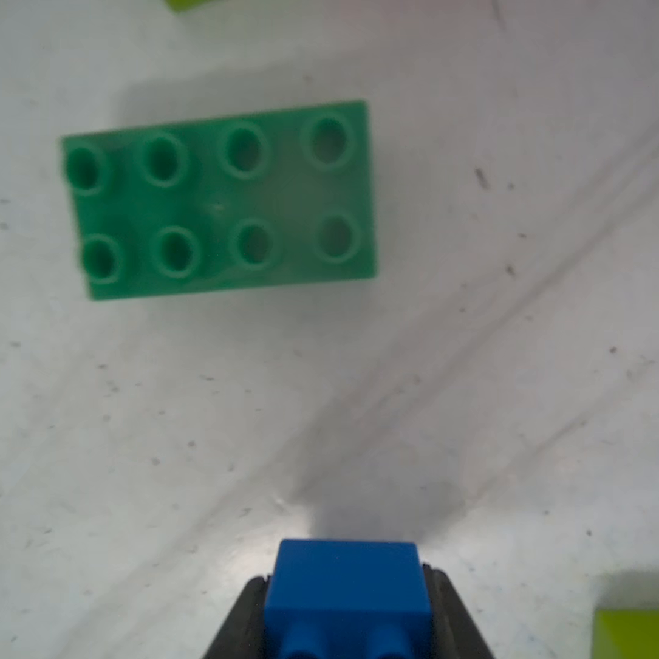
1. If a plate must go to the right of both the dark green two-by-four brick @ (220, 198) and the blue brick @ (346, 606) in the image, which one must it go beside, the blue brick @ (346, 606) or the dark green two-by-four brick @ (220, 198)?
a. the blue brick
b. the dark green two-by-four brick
a.
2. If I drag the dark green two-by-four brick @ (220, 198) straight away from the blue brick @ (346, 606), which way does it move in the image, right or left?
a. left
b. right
a.
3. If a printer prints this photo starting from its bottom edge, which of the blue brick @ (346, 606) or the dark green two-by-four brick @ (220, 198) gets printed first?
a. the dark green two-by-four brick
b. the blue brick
b.
